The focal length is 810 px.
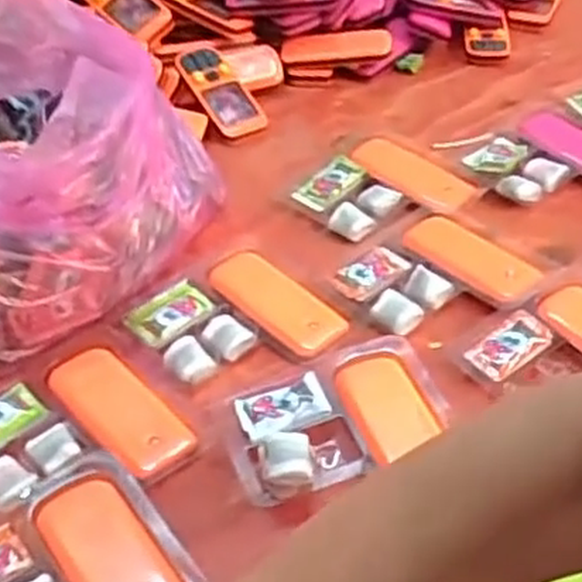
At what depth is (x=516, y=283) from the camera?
56.1 centimetres

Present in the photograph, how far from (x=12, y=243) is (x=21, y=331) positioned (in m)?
0.05

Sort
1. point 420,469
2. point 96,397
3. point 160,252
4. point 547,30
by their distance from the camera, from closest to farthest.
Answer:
1. point 420,469
2. point 96,397
3. point 160,252
4. point 547,30

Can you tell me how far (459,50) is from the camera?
83.5 centimetres

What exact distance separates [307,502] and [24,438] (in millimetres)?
174

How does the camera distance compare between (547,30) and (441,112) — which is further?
(547,30)

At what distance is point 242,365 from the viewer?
530 mm

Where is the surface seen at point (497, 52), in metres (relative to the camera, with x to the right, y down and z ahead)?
(0.210, -0.235, 0.842)

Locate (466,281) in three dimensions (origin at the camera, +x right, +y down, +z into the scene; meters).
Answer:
(0.124, -0.005, 0.569)

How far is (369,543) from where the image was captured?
0.28m

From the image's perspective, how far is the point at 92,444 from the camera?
48.0 cm

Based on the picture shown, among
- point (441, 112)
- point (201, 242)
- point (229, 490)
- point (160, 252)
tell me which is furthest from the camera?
point (441, 112)

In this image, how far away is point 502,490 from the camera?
0.870 feet

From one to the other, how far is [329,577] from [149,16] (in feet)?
2.10

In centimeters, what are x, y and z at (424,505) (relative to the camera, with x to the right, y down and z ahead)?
(4.6, 7.5, 27.4)

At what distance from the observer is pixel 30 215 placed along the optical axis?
1.645ft

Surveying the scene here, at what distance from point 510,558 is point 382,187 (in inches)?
16.53

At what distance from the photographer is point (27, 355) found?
1.712 ft

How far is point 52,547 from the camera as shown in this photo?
42.3 centimetres

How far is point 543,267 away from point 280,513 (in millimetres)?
269

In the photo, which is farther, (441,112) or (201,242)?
(441,112)

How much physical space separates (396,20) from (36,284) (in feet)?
1.67

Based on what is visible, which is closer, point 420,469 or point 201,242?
point 420,469
